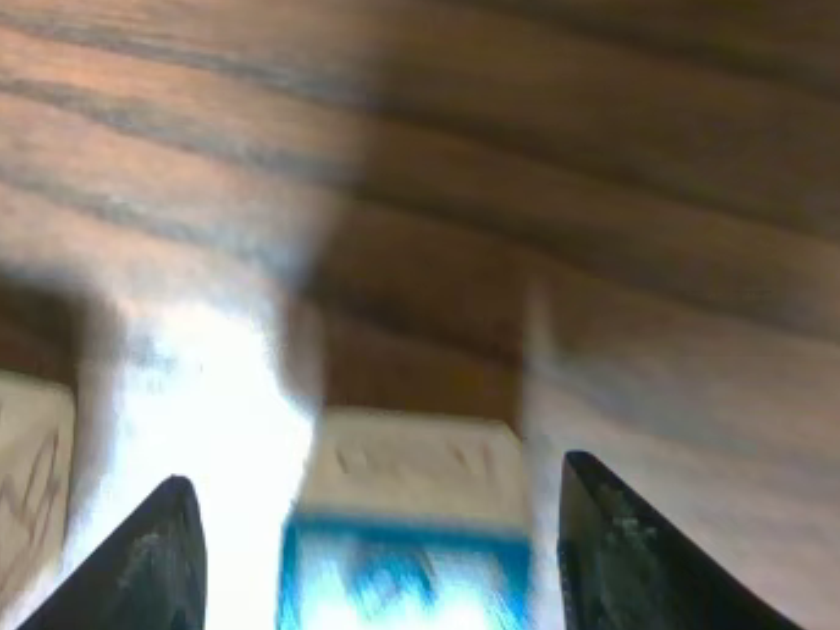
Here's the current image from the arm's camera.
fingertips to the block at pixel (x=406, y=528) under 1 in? yes
